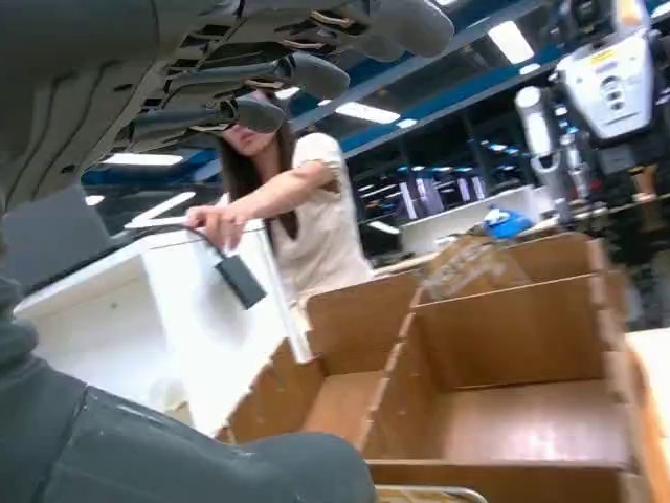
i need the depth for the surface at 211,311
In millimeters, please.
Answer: Its depth is about 513 millimeters.
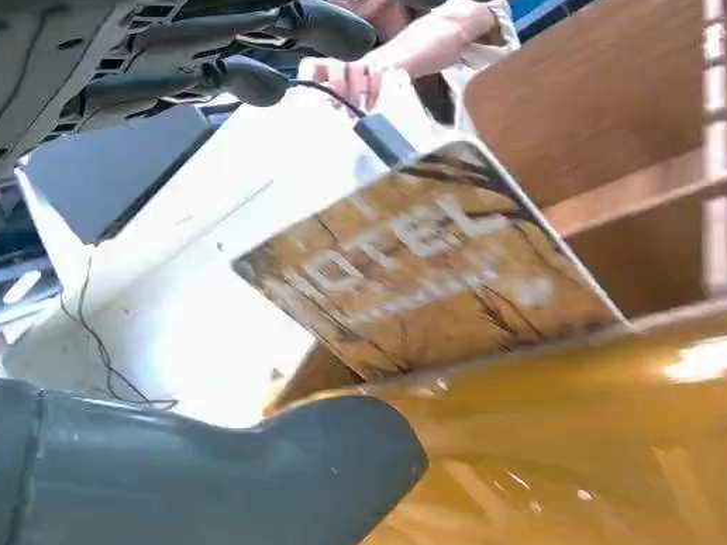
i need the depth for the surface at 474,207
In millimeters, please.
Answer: Its depth is about 82 millimeters.
